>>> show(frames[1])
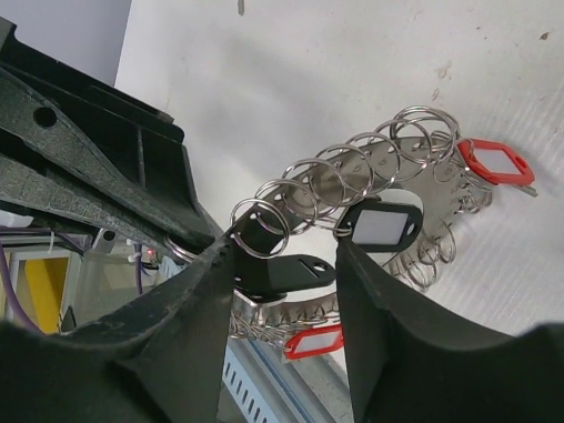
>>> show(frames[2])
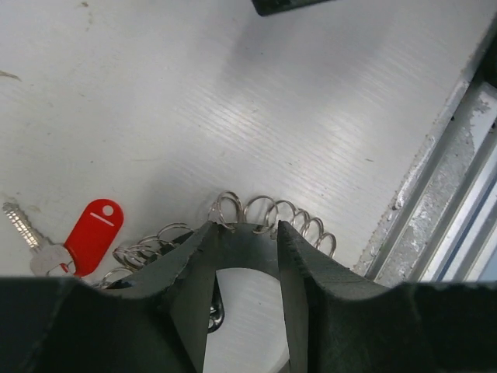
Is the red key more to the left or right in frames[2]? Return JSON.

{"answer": "left"}

